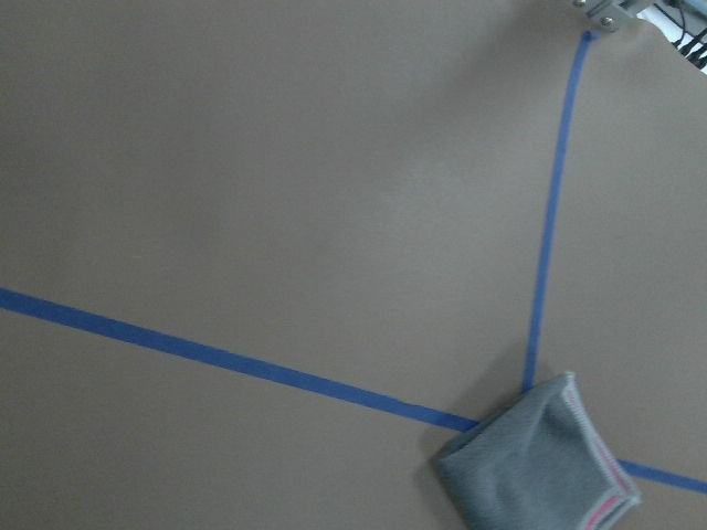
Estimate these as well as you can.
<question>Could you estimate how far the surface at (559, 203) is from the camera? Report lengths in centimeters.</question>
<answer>approximately 41.8 centimeters</answer>
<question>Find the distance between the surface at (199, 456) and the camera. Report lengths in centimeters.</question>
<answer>approximately 29.3 centimeters</answer>
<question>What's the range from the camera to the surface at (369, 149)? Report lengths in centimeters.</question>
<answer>approximately 35.7 centimeters</answer>
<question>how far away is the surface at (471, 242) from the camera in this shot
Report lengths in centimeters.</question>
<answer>approximately 38.0 centimeters</answer>
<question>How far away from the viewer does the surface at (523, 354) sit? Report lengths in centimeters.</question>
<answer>approximately 38.7 centimeters</answer>
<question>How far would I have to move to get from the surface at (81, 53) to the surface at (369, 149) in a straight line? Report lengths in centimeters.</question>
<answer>approximately 18.4 centimeters</answer>
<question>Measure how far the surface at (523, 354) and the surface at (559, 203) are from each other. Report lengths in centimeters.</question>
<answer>approximately 12.8 centimeters</answer>
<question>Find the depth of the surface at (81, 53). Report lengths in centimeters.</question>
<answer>approximately 29.2 centimeters</answer>
